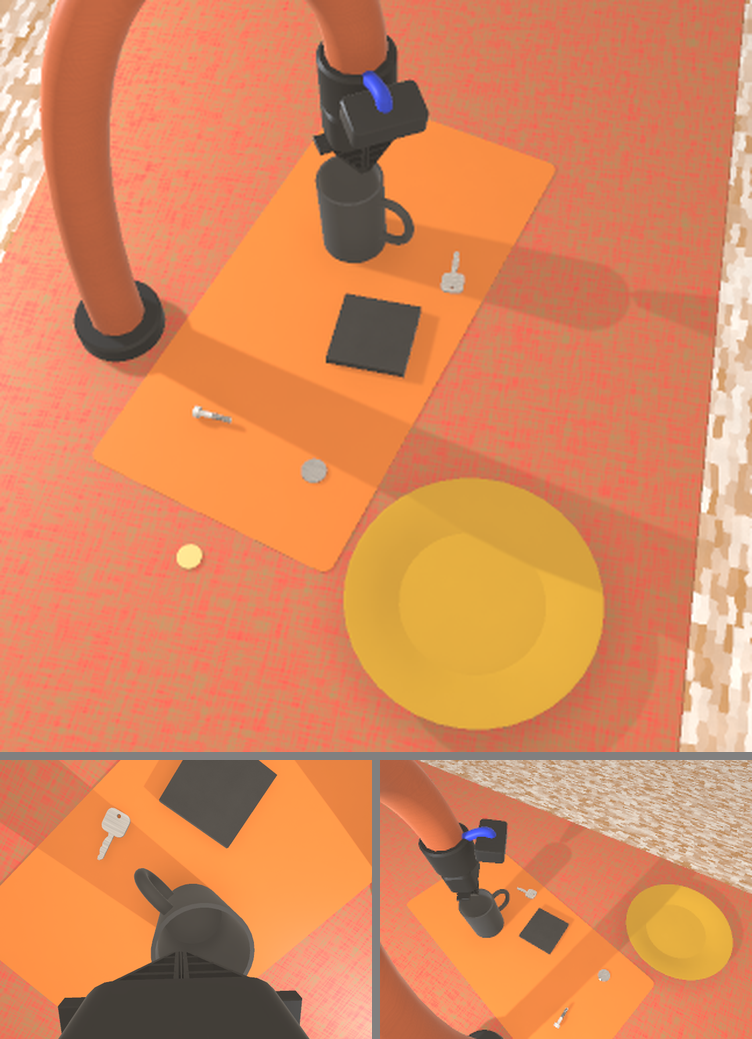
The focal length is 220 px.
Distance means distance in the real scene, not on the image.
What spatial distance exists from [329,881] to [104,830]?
0.241 m

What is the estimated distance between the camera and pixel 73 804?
0.702 ft

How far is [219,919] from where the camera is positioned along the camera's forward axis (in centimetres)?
23.8

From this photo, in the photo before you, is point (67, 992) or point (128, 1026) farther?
point (67, 992)

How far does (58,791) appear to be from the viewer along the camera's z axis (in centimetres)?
21.1

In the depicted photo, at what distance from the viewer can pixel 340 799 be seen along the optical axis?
0.734 ft

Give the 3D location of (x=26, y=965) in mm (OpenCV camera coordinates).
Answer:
(-174, 73, 243)

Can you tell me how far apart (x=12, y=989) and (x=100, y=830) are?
204mm

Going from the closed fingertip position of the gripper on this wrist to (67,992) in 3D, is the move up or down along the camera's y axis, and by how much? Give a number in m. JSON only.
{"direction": "down", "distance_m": 0.067}

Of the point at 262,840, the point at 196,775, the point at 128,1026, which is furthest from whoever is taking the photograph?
the point at 262,840

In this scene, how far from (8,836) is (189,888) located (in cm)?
18.5

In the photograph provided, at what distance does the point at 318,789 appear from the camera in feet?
0.724

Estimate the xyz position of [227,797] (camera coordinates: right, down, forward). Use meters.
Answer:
(0.039, -0.096, 0.210)

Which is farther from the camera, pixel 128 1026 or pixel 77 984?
pixel 77 984

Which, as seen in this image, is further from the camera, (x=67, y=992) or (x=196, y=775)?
(x=67, y=992)

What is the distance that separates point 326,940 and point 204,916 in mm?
145

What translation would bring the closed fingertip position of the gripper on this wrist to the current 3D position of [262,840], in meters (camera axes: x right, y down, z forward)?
(0.081, -0.098, 0.093)

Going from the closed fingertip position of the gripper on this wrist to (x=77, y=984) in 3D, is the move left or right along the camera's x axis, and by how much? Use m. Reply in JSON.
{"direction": "left", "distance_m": 0.118}

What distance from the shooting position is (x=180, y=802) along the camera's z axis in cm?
20.9

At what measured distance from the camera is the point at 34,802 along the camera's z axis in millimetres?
212

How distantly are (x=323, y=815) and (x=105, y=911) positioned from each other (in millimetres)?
246

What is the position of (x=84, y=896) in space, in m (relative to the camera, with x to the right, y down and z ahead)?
(-0.105, -0.003, 0.231)

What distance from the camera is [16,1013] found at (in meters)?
0.254

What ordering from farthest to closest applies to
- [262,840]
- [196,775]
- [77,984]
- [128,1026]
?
1. [77,984]
2. [262,840]
3. [196,775]
4. [128,1026]

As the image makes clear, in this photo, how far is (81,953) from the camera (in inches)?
9.56

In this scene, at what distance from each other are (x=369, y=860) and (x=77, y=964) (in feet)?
1.098

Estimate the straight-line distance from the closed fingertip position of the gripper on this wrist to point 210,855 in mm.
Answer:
129
